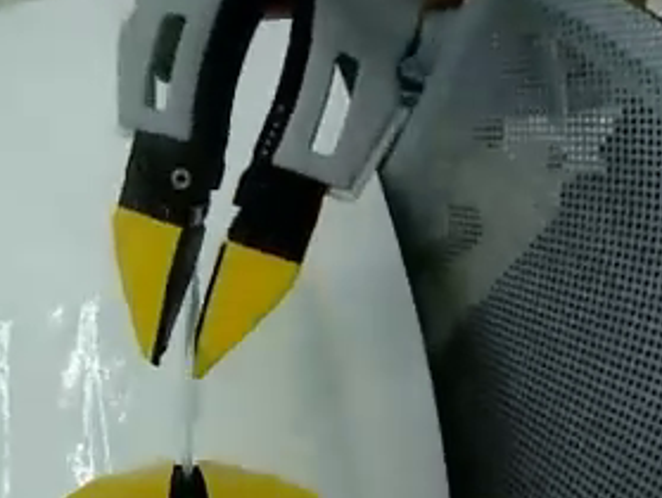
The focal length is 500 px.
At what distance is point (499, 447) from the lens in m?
0.22

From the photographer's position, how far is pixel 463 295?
260mm

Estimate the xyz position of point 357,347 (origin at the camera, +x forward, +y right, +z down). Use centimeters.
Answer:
(25.6, 1.5, 5.0)

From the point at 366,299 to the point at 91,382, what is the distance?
0.16 m

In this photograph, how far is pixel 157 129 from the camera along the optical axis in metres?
0.15

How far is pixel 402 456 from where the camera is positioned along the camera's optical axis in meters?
0.22

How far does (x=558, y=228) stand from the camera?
0.20 m

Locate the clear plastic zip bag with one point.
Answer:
(86, 382)

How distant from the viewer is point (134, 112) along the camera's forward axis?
0.482 ft

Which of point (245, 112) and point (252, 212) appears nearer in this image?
point (252, 212)

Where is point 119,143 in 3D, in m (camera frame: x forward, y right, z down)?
(0.368, -0.166, -0.085)

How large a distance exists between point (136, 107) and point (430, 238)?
191 mm

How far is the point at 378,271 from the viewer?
0.932 feet

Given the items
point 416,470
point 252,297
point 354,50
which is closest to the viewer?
point 354,50

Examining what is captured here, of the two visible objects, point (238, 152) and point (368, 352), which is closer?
point (368, 352)

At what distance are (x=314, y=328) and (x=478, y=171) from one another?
11.9cm

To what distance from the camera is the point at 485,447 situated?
227mm

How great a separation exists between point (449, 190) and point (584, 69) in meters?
0.11
